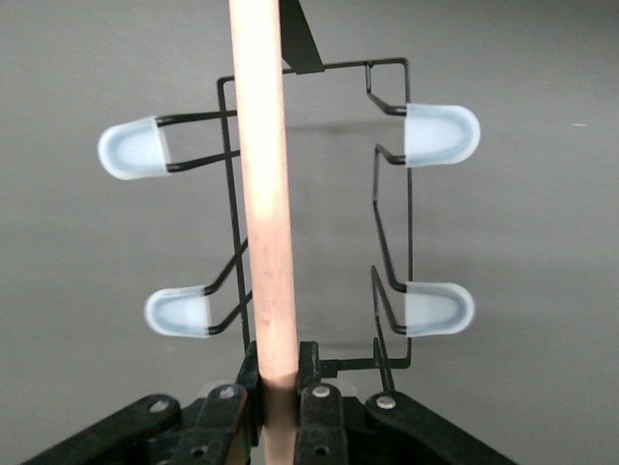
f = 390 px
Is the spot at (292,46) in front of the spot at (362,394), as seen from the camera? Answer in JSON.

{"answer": true}

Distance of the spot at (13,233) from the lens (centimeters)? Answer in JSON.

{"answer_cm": 42.9}

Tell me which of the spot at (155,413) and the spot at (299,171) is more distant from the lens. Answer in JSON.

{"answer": "spot at (299,171)"}

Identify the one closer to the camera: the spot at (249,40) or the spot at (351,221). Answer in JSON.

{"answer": "spot at (249,40)"}

